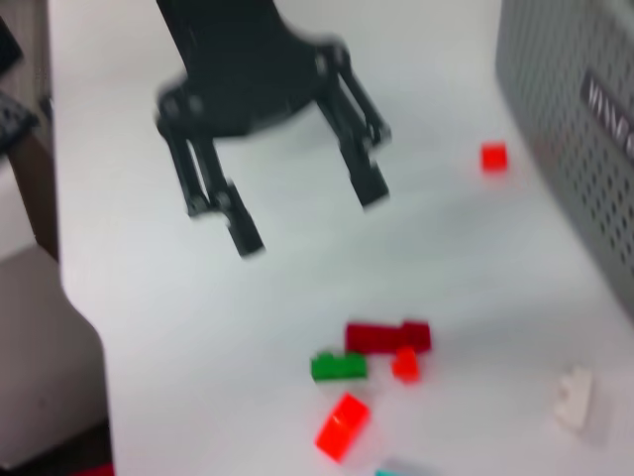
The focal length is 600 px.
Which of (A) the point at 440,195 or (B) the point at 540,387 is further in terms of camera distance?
(A) the point at 440,195

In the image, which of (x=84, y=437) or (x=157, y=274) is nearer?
(x=157, y=274)

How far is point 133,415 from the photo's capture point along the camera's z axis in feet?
1.123

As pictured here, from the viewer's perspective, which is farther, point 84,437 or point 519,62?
point 84,437

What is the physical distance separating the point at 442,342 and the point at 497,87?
201mm

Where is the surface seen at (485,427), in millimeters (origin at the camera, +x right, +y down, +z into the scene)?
(85, 97, 316)

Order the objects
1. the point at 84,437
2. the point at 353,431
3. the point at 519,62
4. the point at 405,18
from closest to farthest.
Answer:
the point at 353,431 → the point at 519,62 → the point at 405,18 → the point at 84,437

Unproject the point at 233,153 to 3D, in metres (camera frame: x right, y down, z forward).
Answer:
(-0.065, -0.064, 0.436)

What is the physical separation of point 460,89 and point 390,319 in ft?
0.622

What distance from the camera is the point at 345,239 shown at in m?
0.386

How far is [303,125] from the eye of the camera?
0.442 m

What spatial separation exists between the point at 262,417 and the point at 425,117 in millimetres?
237

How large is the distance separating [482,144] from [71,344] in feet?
2.227

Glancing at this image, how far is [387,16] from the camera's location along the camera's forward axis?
49.3cm

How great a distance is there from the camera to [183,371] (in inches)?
13.86

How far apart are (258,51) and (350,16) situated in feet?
0.911

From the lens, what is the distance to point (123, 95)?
1.577ft

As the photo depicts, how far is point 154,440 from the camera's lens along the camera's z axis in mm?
333

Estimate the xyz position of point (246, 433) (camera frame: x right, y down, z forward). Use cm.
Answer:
(-4.2, 10.5, 32.9)

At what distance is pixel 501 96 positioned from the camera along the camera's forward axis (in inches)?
16.95

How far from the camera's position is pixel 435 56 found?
46.3cm

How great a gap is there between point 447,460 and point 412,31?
0.327m

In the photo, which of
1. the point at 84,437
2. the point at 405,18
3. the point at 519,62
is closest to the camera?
the point at 519,62
